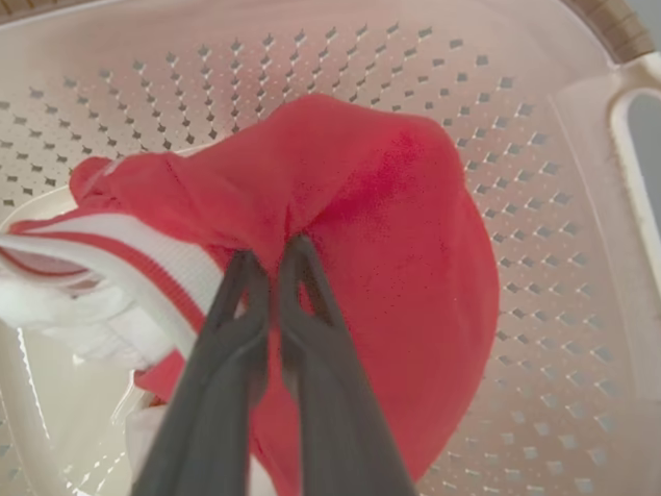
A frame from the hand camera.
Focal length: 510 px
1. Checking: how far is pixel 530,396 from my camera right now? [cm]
26.9 cm.
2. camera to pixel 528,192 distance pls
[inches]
9.9 in.
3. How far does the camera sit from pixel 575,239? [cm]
23.5 cm.
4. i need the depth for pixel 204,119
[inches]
9.9 in.
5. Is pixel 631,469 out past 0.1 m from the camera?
Yes.
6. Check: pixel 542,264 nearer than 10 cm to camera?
No.
